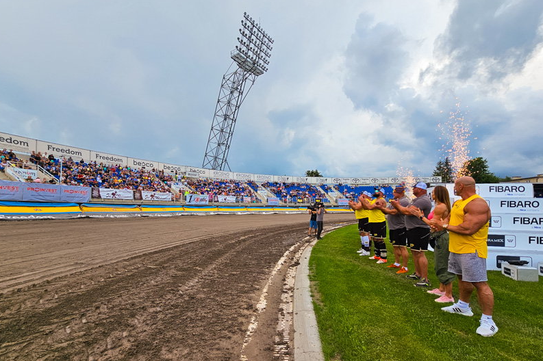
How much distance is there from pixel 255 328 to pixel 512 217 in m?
8.31

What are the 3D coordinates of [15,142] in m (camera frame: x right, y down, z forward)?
(-26.10, -3.82, 24.01)

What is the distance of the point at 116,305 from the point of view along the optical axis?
3.93 m

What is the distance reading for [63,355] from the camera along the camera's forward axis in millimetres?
2635

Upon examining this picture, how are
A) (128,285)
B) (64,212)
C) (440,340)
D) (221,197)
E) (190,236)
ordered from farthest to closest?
(221,197) > (64,212) > (190,236) > (128,285) > (440,340)

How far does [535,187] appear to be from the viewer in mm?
35976

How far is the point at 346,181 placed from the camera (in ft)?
217

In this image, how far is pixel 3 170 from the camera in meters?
19.1

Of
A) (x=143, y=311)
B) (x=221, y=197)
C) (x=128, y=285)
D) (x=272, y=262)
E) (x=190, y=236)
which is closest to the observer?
(x=143, y=311)

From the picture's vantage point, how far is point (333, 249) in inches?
362

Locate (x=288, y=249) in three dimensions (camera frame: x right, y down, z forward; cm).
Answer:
(64, 271, 946)

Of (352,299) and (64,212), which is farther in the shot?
(64,212)

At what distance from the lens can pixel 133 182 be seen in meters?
28.7

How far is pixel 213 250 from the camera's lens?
847 centimetres

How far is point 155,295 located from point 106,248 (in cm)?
464

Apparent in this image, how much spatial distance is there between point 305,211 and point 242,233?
93.4 ft

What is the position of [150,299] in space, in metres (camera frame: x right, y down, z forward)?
(-2.17, 2.13, 4.27)

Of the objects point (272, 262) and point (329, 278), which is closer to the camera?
point (329, 278)

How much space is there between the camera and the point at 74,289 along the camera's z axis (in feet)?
14.7

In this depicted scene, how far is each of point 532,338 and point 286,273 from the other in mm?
4242

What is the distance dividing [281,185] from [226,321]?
5228 cm

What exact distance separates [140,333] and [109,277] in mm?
2656

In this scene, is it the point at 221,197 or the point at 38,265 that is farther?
the point at 221,197
